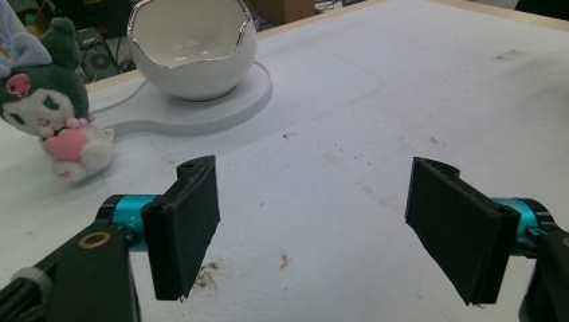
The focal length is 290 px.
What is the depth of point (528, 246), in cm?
6.8
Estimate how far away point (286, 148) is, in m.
0.284
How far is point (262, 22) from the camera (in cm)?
254.3
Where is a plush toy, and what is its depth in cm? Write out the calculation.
Pixel: (44, 99)
Opposite edges: (23, 33), (77, 181)
Apparent size = sqrt((77 - 23)^2 + (181 - 33)^2) = 158 px
Real size ≈ 12.1 cm
Depth = focal length * real size / apparent size = 290 * 12.1 / 158 = 22.2 cm
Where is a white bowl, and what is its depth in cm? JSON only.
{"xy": [191, 36], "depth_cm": 35.7}
